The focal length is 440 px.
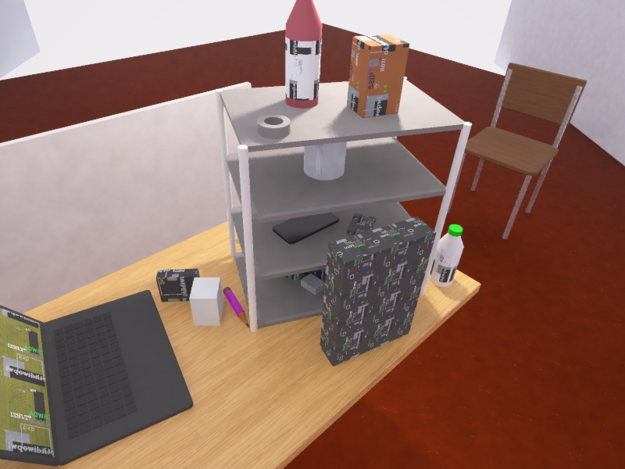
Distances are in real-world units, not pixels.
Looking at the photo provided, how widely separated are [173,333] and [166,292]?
0.101m

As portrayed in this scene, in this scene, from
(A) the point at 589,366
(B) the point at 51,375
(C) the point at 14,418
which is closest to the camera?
(C) the point at 14,418

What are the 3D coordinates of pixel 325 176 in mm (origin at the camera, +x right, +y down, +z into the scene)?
(26, -118, 886)

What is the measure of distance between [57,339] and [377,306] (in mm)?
652

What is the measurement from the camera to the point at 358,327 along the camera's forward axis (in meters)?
0.848

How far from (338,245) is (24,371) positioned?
1.988 feet

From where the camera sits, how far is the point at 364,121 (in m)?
0.783

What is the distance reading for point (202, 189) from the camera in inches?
61.52

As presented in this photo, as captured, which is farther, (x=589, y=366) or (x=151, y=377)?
(x=589, y=366)

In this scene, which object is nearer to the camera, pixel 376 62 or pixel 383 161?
pixel 376 62

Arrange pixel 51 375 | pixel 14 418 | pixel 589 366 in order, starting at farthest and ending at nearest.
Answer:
1. pixel 589 366
2. pixel 51 375
3. pixel 14 418

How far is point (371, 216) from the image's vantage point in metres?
1.041

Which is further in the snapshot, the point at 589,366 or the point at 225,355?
the point at 589,366

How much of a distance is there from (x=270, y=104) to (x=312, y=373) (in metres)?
0.529

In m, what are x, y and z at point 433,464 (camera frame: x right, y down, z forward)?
(0.426, 0.812, 1.548)

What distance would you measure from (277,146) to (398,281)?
33.5 cm

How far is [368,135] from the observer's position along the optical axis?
745 millimetres

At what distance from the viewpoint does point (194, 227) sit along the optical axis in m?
1.623

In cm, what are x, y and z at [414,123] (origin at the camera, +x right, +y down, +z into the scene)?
(18.2, -19.8, 78.4)

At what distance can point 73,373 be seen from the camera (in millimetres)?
835

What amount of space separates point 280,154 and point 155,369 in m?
0.512

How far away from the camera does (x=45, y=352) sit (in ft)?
2.844

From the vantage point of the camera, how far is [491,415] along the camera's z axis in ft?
5.596
